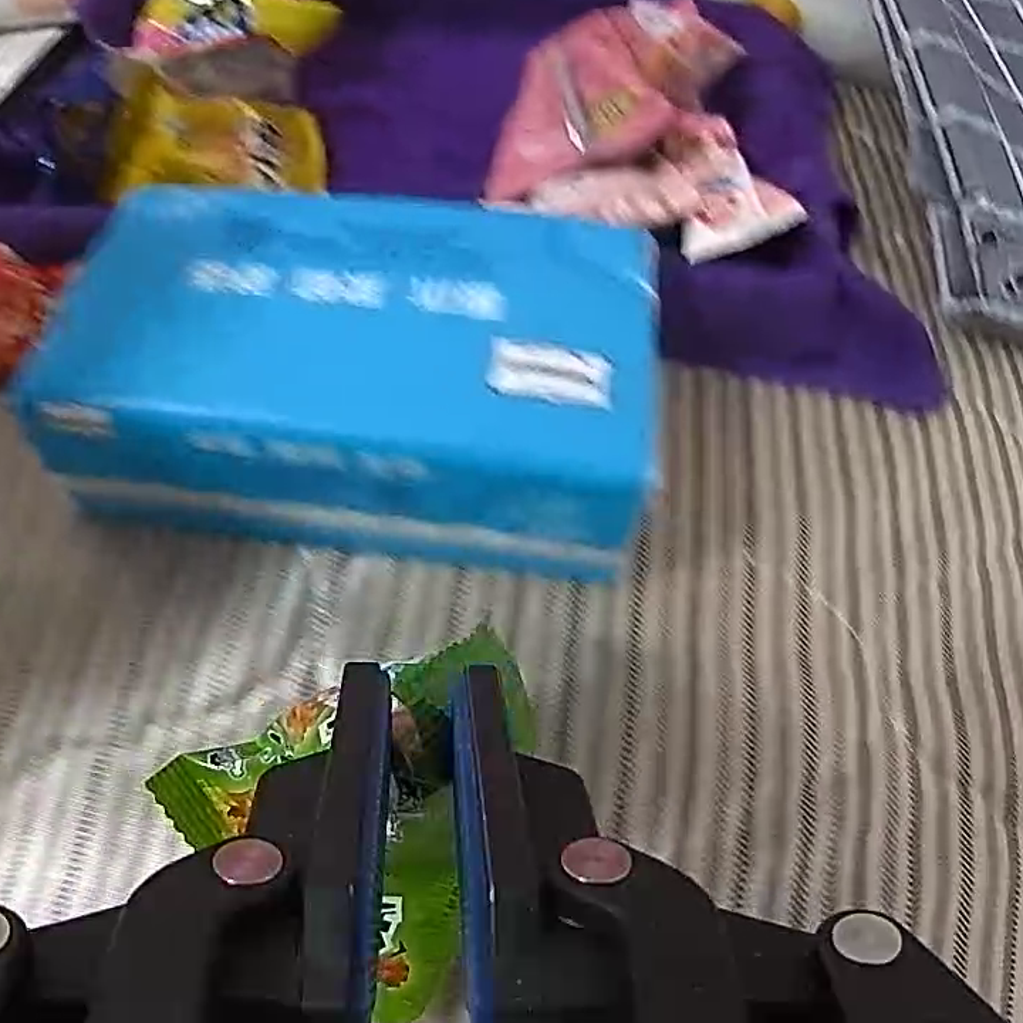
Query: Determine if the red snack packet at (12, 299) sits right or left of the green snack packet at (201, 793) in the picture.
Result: left
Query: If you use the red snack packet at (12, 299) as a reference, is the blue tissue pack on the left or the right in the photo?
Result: right
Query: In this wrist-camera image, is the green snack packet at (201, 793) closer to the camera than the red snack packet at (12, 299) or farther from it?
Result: closer
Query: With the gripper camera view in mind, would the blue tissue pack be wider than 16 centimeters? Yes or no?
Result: no
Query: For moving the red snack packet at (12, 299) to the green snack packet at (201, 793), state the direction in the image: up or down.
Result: down
